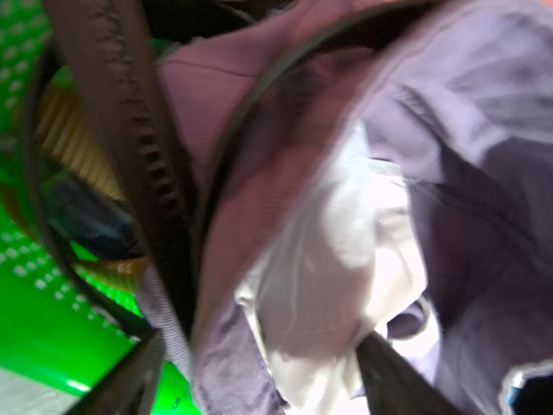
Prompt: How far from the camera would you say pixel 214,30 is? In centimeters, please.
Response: 11.1

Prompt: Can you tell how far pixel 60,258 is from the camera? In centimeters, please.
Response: 7.5

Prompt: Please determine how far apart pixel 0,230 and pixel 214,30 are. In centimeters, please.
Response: 11.9

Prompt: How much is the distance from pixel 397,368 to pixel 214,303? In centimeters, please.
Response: 5.7

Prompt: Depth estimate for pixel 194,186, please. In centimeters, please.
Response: 9.4

